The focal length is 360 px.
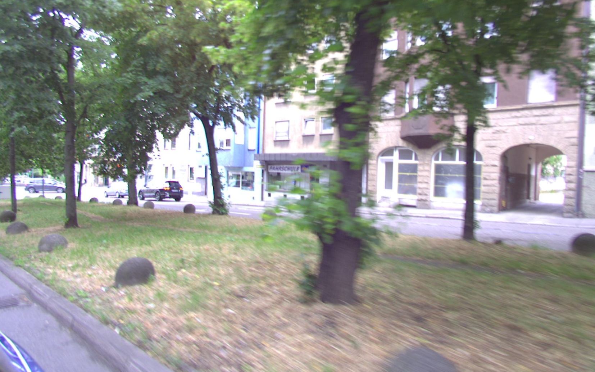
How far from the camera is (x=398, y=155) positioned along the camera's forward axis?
19.6m

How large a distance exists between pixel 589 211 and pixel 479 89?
11.8m

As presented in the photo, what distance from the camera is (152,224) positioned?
9.54 meters

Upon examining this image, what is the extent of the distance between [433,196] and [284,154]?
10.2 metres

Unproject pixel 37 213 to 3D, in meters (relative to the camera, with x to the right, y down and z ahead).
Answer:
(-9.21, 0.95, 12.97)

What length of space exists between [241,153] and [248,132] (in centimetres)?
166

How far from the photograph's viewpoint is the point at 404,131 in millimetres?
18619

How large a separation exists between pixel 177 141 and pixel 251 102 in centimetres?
2947

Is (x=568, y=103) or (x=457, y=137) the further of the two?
(x=457, y=137)

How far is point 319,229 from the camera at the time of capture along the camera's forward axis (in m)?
8.77

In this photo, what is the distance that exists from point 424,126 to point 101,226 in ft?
46.8

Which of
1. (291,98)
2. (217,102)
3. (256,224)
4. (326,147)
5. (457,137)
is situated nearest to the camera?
(291,98)

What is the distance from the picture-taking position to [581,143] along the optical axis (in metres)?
13.9

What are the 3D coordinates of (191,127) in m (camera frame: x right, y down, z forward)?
(-3.12, -1.67, 10.63)

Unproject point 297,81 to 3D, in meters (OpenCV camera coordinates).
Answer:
(0.00, -0.89, 3.13)

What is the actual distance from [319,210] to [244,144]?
1124cm

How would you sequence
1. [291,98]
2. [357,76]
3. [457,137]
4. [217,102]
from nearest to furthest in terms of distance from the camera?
[357,76] → [291,98] → [217,102] → [457,137]

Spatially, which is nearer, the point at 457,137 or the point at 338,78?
the point at 338,78

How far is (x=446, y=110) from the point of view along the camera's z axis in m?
17.0

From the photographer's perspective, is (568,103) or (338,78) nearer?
(338,78)

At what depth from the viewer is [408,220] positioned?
13732 mm

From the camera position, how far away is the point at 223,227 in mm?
9145

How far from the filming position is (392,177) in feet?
71.9
